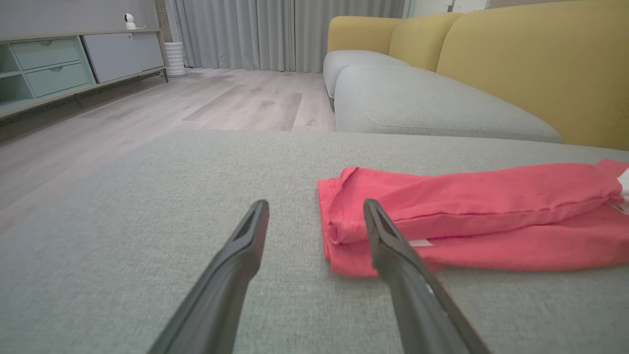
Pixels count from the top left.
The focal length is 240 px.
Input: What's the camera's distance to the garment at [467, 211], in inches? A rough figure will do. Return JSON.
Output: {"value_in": 7}
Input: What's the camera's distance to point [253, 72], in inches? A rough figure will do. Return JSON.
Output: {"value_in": 125}
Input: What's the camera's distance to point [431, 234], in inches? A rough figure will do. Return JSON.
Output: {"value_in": 7}
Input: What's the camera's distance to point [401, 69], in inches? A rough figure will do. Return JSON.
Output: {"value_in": 47}
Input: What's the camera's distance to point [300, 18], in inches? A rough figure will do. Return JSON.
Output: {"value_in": 120}
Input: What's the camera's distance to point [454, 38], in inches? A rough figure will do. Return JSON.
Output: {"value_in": 50}
